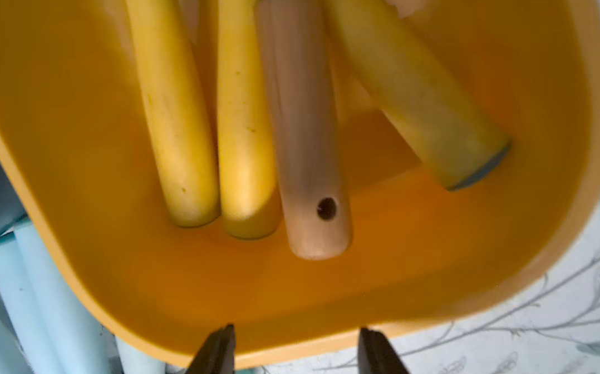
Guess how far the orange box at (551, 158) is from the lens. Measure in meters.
Roughly 0.095 m from the viewpoint.

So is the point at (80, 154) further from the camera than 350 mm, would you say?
no

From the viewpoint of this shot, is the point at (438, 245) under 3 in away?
no

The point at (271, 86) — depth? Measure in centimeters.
The camera is 11.6 cm from the point at (271, 86).

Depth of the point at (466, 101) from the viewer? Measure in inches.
The depth is 4.5 in.

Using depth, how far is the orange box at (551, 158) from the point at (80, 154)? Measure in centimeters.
It comes to 15.3 cm.

